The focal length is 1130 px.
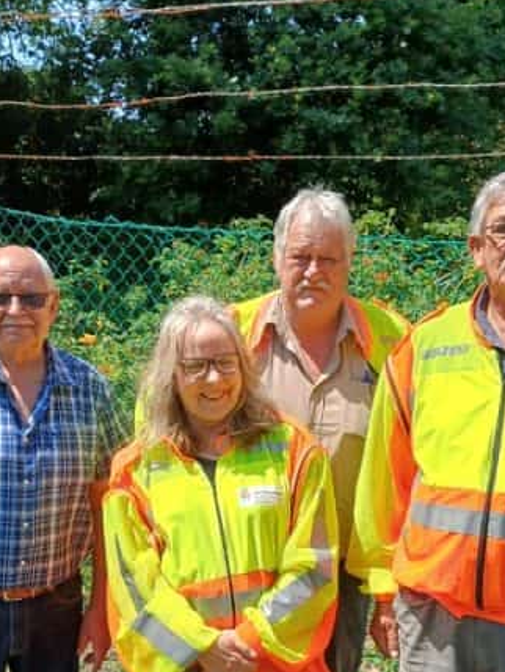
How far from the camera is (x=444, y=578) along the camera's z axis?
7.98ft

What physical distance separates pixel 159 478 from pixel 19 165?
40.3 ft

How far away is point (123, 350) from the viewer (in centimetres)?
581

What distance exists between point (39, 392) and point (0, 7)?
15.5 meters

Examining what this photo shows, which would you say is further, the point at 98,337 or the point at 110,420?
the point at 98,337

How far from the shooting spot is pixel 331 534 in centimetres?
264

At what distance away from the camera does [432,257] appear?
247 inches

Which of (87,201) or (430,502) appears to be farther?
(87,201)

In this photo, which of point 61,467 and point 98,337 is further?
point 98,337

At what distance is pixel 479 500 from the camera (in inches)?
94.6

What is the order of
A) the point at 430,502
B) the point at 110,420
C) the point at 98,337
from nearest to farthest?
1. the point at 430,502
2. the point at 110,420
3. the point at 98,337

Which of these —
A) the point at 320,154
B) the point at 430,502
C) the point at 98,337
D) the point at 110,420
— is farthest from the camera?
the point at 320,154

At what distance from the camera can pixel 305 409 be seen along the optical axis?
2876mm

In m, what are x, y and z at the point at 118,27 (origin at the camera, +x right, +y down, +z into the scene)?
(-1.57, -3.57, 13.77)

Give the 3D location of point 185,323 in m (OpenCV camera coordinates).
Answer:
(-0.15, -0.03, 2.63)

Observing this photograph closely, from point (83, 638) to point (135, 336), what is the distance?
9.99 ft

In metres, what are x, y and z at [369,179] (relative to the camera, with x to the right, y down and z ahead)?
(1.31, -1.73, 12.97)

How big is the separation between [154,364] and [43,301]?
36 cm

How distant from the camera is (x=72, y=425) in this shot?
9.49 feet

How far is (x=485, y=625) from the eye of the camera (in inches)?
96.4

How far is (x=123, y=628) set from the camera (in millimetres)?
2603

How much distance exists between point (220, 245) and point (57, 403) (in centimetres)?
370

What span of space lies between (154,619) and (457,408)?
0.84m
